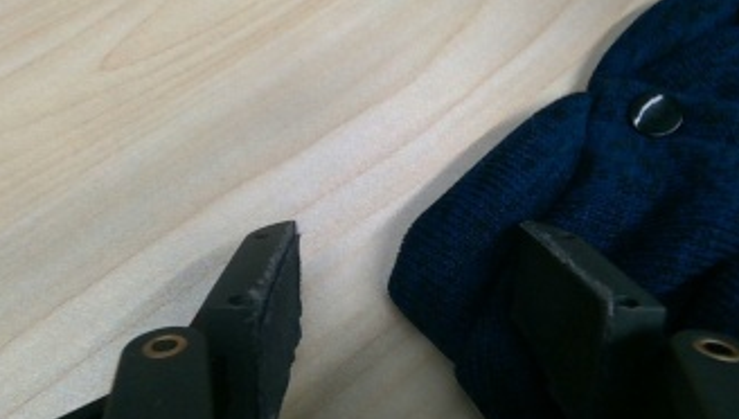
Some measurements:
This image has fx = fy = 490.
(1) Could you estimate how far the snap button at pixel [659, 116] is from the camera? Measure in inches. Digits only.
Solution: 4.2
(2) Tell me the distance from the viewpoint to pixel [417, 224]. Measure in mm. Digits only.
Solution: 97
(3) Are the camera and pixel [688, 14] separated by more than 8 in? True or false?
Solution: False.
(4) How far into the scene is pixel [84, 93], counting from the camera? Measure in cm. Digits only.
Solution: 12.8
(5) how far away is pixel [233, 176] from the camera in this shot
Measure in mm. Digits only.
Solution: 124
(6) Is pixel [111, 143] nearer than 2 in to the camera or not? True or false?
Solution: False.
